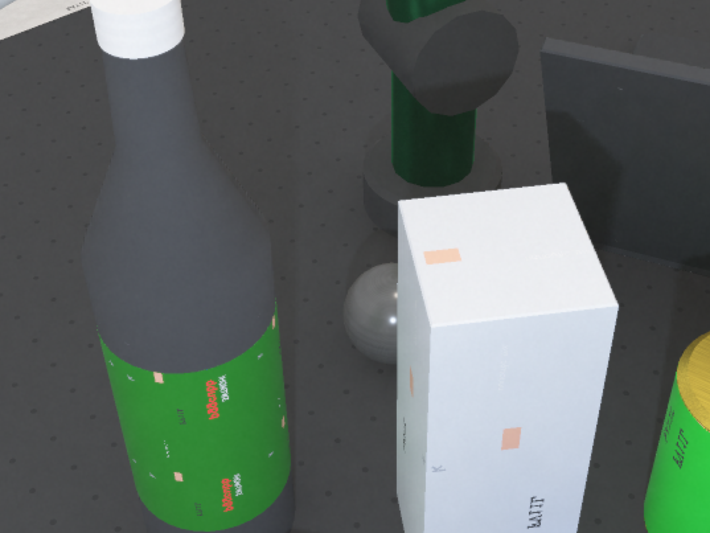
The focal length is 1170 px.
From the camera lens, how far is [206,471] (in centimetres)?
51.1

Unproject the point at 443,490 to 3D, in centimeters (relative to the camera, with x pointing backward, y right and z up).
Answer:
(-48.7, 3.6, -9.2)

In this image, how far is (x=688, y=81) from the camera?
20.20 inches

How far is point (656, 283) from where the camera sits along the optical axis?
27.92 inches

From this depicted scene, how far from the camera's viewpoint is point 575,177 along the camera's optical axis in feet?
2.124

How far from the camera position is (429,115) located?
2.252ft

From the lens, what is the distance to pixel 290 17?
3.068 feet

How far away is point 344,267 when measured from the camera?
2.377 ft

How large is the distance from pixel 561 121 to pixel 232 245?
219 millimetres

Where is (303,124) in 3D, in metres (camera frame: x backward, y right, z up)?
(-0.831, -0.037, 0.101)

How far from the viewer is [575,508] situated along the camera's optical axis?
1.672 ft

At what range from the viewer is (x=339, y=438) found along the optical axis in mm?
630

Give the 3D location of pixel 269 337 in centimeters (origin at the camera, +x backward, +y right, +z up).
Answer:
(-48.7, -3.6, -3.0)
